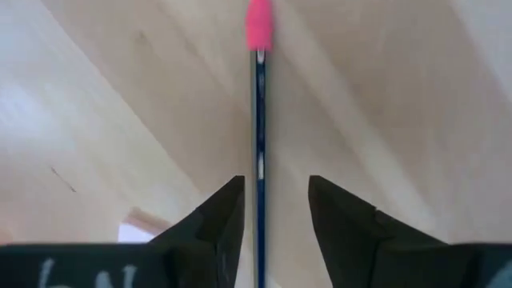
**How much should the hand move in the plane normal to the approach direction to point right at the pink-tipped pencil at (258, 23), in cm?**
It's 0.9 centimetres left and 6.5 centimetres up.

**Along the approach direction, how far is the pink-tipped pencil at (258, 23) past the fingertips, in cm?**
It's 2.6 centimetres.

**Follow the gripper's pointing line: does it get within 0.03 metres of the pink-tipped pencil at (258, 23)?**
No.

